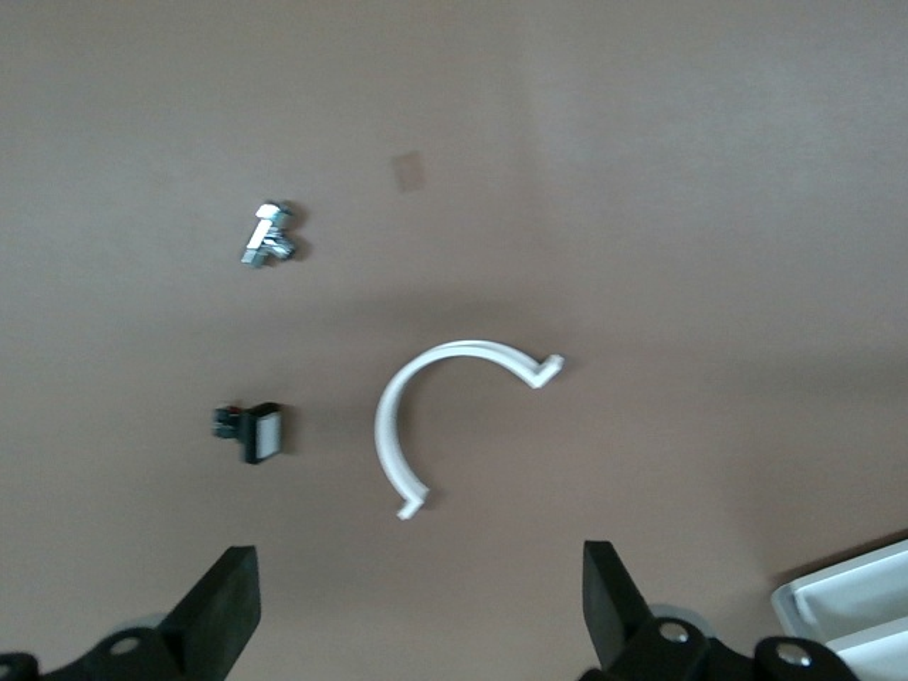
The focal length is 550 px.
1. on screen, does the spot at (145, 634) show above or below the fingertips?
In the picture, the spot at (145, 634) is below the fingertips.
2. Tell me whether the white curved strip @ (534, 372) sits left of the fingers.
Nope.
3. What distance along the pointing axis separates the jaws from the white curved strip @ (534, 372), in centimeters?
The fingertips would draw even with the white curved strip @ (534, 372) after a forward move of 27.7 centimeters.
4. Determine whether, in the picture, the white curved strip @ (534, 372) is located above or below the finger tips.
In the picture, the white curved strip @ (534, 372) is above the finger tips.
